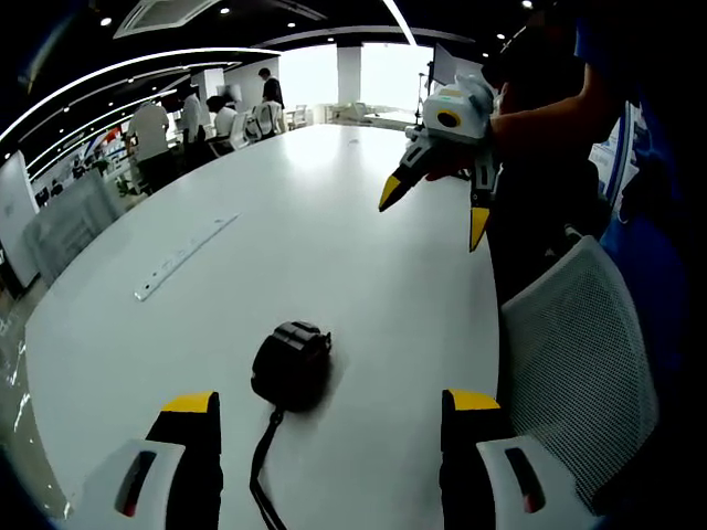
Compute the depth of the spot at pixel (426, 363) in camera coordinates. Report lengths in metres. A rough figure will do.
Approximately 0.25 metres.
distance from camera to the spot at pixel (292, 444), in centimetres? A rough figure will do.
Looks like 19 centimetres.
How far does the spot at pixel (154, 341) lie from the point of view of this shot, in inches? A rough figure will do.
Roughly 10 inches from the viewpoint.
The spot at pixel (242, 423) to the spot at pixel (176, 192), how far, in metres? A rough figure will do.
Estimated: 0.81 metres.
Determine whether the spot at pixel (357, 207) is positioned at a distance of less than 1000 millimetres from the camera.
Yep
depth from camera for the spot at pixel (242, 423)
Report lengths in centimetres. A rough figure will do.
Roughly 20 centimetres from the viewpoint.
